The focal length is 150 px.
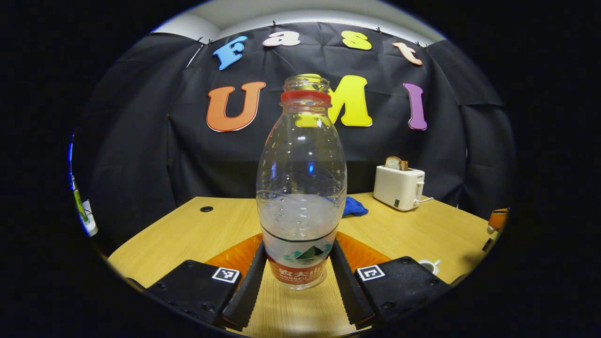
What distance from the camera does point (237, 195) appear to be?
0.595 meters

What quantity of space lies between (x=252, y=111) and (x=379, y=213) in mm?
618

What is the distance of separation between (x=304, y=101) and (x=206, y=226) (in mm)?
427

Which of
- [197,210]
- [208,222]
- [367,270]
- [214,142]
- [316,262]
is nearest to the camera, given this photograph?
[367,270]

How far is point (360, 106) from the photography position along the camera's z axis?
0.546 m

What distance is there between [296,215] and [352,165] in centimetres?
54.3

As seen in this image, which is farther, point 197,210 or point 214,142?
point 214,142

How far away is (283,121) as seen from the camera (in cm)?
8.8

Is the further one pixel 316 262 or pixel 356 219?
pixel 356 219

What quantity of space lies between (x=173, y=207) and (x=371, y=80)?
3.985 ft

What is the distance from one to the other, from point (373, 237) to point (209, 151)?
664mm

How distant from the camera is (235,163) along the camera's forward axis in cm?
55.6

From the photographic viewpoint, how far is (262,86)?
517 millimetres

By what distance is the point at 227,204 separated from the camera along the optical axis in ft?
1.682

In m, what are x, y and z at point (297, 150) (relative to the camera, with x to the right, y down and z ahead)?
(-0.001, -0.014, 0.081)

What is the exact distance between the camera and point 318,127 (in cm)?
8.5

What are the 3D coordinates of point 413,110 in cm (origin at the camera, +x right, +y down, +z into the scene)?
(59.5, -37.2, 54.8)

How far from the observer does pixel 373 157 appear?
58.1 cm

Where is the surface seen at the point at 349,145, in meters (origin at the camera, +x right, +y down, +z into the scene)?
(0.195, -0.122, 0.564)

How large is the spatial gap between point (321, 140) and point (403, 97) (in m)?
0.809

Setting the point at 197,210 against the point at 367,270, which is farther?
the point at 197,210

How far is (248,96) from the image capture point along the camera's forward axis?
519 mm

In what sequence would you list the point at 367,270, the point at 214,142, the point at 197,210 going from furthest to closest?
the point at 214,142
the point at 197,210
the point at 367,270
